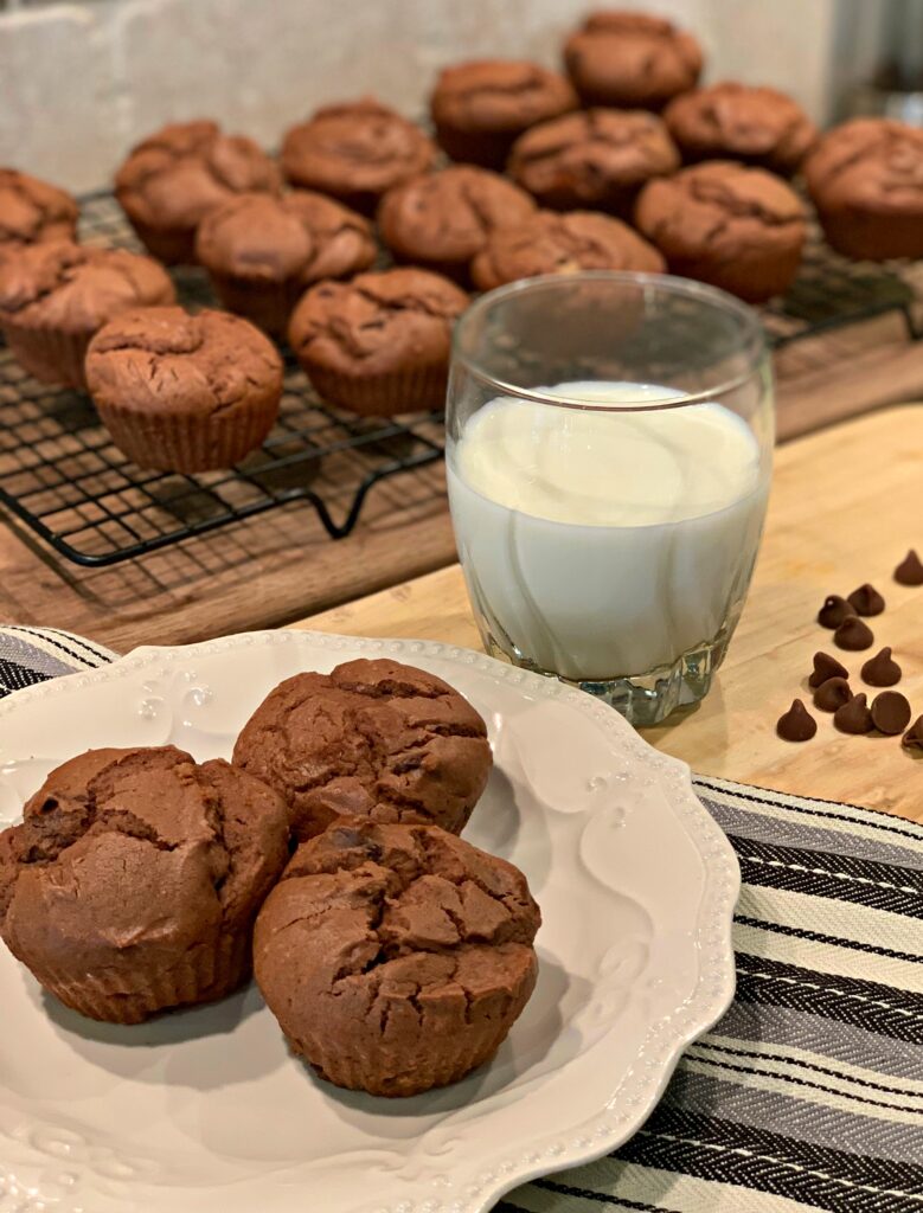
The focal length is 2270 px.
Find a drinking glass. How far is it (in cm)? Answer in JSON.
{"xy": [610, 479], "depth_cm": 60.4}
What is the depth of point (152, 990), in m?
0.51
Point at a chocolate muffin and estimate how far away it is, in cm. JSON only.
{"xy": [397, 955], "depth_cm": 49.3}
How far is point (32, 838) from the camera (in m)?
0.52
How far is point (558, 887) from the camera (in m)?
0.55
